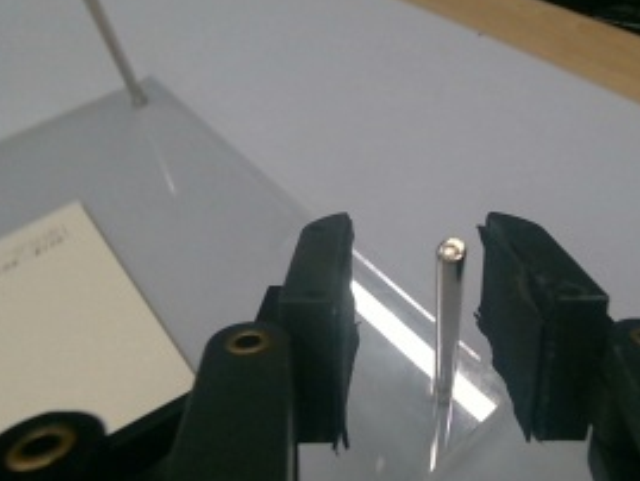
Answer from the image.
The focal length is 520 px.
**Question:** How much more distant than the surface at 624,379 is the surface at 450,129 (millimetres)?
**Answer:** Around 179 millimetres

**Question:** How much more distant than the surface at 388,403 is the surface at 248,258 (millimetres)?
**Answer:** Around 45 millimetres

**Question:** Find the depth of the surface at 267,177. Report lengths in millimetres.
**Answer:** Around 232 millimetres

**Question:** I'm wondering how far the surface at 450,129 is from the surface at 388,403. Report lengths in millimetres.
**Answer:** Around 138 millimetres

**Question:** Along the viewing direction, how far away is the surface at 234,232 (millimetres)?
**Answer:** Around 212 millimetres

